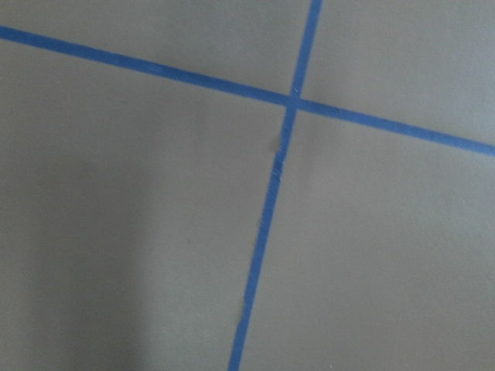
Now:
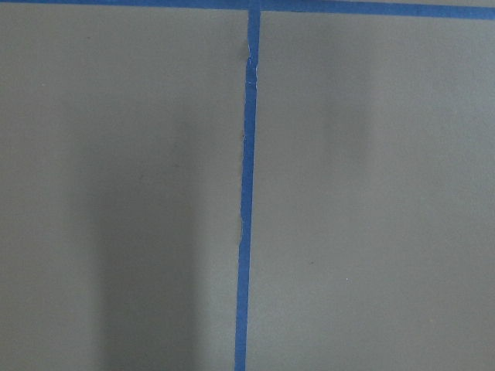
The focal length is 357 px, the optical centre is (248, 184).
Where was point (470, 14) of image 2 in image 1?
[471, 149]
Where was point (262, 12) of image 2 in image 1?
[297, 111]
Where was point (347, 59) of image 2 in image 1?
[365, 168]
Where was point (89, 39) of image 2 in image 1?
[125, 102]
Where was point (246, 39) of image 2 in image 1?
[279, 133]
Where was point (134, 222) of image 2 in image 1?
[136, 291]
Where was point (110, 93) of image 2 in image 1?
[136, 160]
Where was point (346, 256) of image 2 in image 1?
[333, 347]
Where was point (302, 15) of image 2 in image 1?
[333, 122]
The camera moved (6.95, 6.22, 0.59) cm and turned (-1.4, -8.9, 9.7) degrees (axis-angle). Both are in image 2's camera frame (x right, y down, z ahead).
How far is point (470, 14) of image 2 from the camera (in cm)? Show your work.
In image 1: (471, 149)
Lens distortion: small
Without the rotation = (471, 149) rotated by (1.4, 8.9, -9.7) degrees = (547, 89)
Disparity in x = 547 − 470 = 77 px
Pixels from centre = 547 − 248 = 299 px
Depth = (focal length × move right − pixels from centre × move ahead) ÷ disparity = (357 × 6.95 − 299 × 0.59) ÷ 77 = (2481.15 − 176.41) ÷ 77 = 2304.74 ÷ 77 = 29.9 cm
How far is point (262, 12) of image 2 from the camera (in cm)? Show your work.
In image 1: (297, 111)
Lens distortion: small
Without the rotation = (297, 111) rotated by (1.4, 8.9, -9.7) degrees = (341, 87)
Disparity in x = 341 − 262 = 79 px
Pixels from centre = 341 − 248 = 93 px
Depth = (focal length × move right − pixels from centre × move ahead) ÷ disparity = (357 × 6.95 − 93 × 0.59) ÷ 79 = (2481.15 − 54.87) ÷ 79 = 2426.28 ÷ 79 = 30.7 cm
